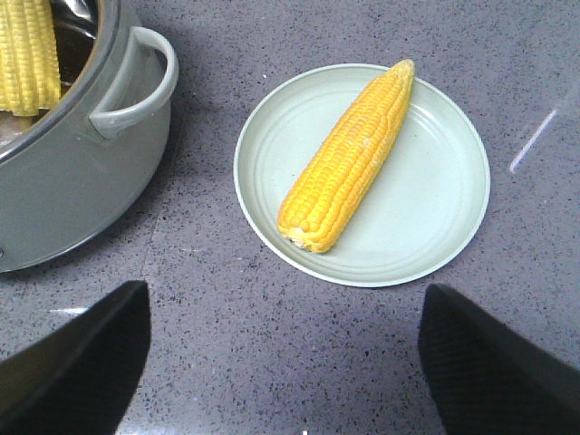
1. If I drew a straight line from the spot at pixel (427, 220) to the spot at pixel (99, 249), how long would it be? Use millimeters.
~253 mm
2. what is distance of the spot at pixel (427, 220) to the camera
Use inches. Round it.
~14 in
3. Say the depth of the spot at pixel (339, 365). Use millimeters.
~314 mm
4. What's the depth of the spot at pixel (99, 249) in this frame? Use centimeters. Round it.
~35 cm
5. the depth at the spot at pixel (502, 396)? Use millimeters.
~82 mm
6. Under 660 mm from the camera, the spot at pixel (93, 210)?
yep
